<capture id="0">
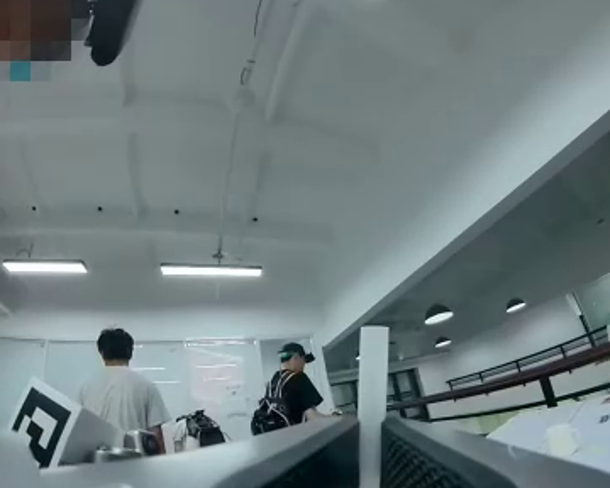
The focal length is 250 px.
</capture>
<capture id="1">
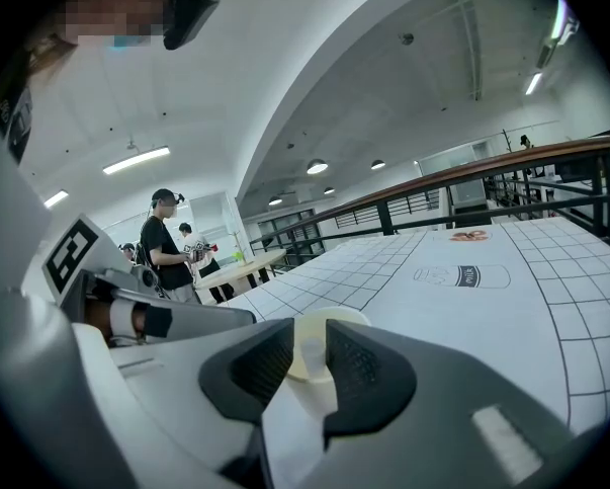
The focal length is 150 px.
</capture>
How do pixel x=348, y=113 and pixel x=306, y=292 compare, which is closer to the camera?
Looks like pixel x=306, y=292.
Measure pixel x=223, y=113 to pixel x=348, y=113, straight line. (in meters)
Somewhere around 2.5 m.
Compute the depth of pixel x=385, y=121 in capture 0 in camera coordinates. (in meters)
It's 2.5 m away.
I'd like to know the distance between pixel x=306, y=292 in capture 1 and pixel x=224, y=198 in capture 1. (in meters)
That's roughly 3.6 m.
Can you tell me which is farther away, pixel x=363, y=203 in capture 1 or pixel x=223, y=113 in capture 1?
pixel x=223, y=113 in capture 1
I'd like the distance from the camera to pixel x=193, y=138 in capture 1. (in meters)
It's about 2.2 m away.
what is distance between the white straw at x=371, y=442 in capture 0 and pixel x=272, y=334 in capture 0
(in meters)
They're about 4.0 m apart.
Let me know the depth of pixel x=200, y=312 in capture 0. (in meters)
Roughly 3.9 m from the viewpoint.
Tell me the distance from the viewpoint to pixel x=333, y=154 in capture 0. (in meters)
Pixel x=333, y=154 in capture 0 sits about 2.8 m away.
